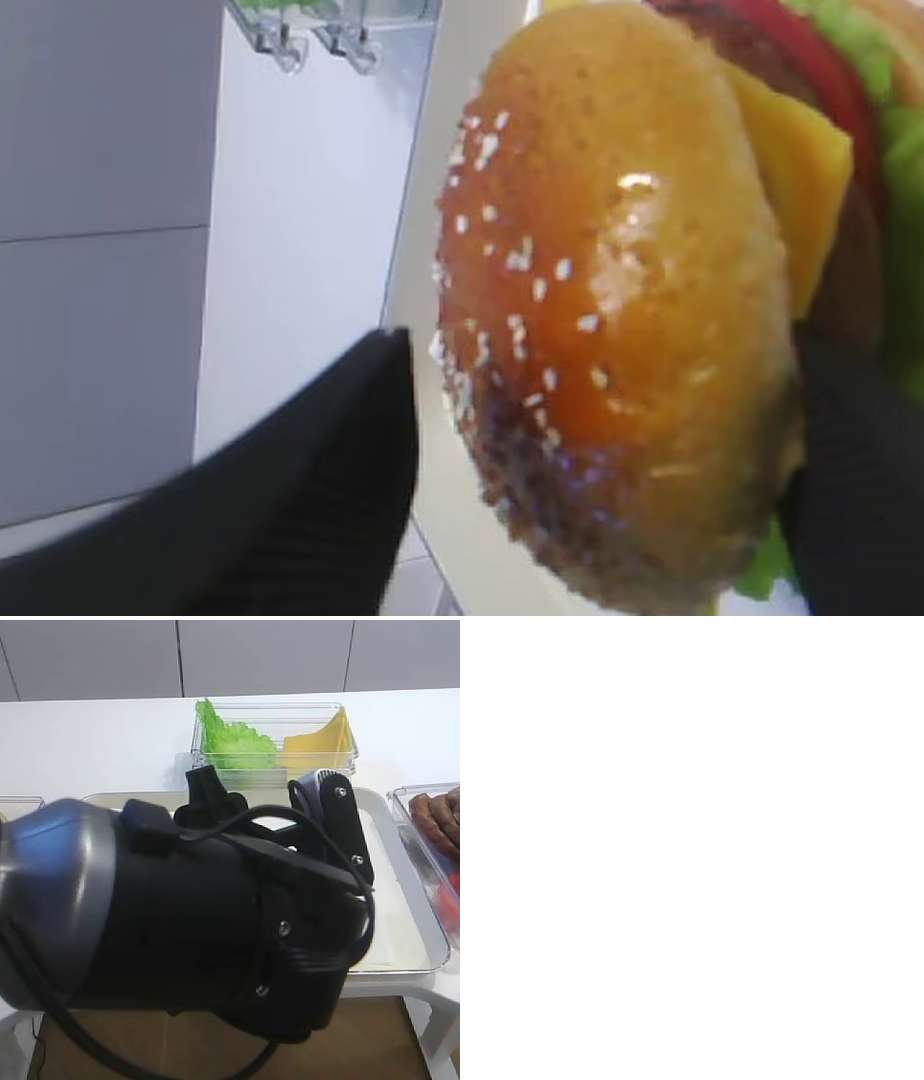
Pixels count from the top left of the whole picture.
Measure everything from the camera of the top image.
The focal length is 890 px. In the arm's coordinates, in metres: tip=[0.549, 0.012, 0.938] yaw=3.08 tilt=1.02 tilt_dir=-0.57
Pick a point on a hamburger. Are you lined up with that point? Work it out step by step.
Hamburger: at (614, 296)
Where the gripper would land if lowered straight down: (586, 424)
Error right in the picture ≈ 0.022 m
Error up in the picture ≈ 0.018 m
Picture right, in the arm's axes = (cos(yaw), sin(yaw)) = (cos(3.08), sin(3.08)) = (-0.998, 0.062)
Picture up, in the arm's axes = (-sin(yaw), cos(yaw)) = (-0.062, -0.998)
Move = error right · picture right + error up · picture up = 0.022 · (-0.998, 0.062) + 0.018 · (-0.062, -0.998) = (-0.023, -0.017) m
Goal = tip + move = (0.549, 0.012) + (-0.023, -0.017) = (0.526, -0.005) m
Distance to move = √((-0.023)² + (-0.017)²) = 0.029 m
Lined up (within 0.02 m)? 0.029 ≥ 0.02, so no
